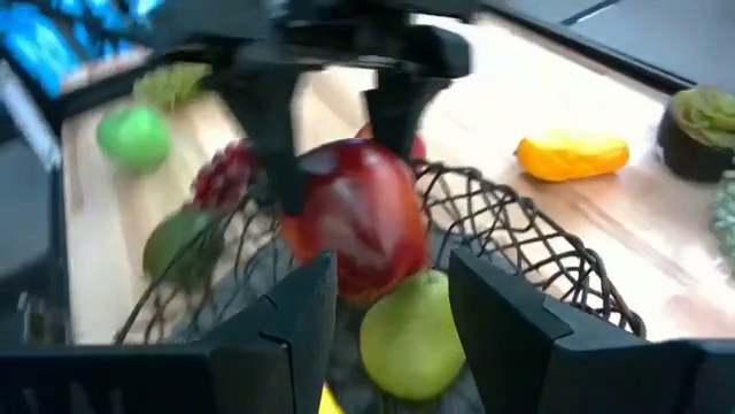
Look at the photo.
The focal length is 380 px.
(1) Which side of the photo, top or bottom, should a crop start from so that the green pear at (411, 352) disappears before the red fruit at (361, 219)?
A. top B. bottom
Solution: B.
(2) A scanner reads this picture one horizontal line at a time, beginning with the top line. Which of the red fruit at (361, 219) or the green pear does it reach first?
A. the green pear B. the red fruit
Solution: B.
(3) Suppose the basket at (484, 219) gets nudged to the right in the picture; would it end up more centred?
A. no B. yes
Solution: A.
